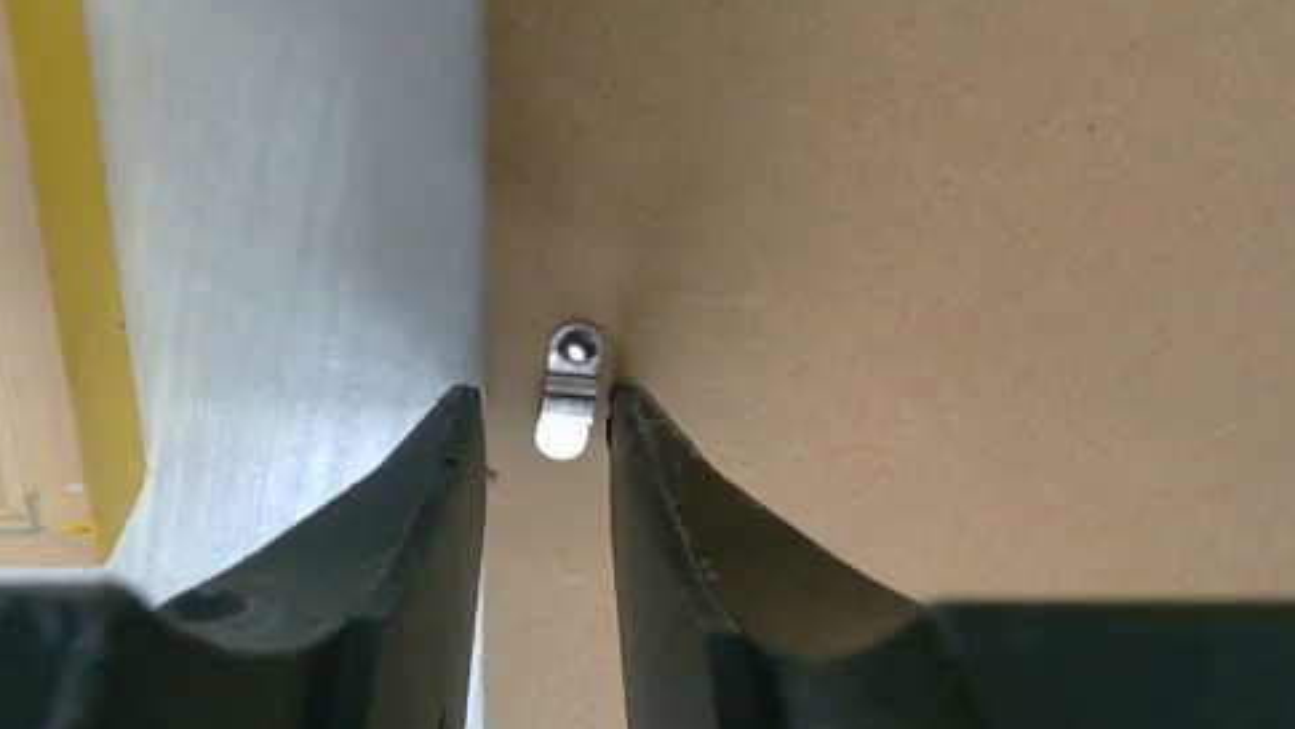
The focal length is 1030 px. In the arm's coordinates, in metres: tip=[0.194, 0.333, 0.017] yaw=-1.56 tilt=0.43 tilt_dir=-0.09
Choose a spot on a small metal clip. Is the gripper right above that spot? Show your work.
Small metal clip: pixel (580, 348)
Spot straight below the gripper: (516, 391)
Error right in the picture: about 0.010 m
Error up in the picture: about 0.007 m
Picture right, in the arm's axes = (cos(yaw), sin(yaw)) = (cos(-1.56), sin(-1.56)) = (0.011, -1.000)
Picture up, in the arm's axes = (-sin(yaw), cos(yaw)) = (1.000, 0.011)
Move = error right * picture right + error up * picture up = 0.010 * (0.011, -1.000) + 0.007 * (1.000, 0.011) = (0.007, -0.010) m
New position = tip + move = (0.194, 0.333) + (0.007, -0.010) = (0.201, 0.323) m
Length of the move = sqrt(0.007^2 + (-0.010)^2) = 0.012 m
Lined up (within 0.02 m)? 0.012 < 0.02, so yes
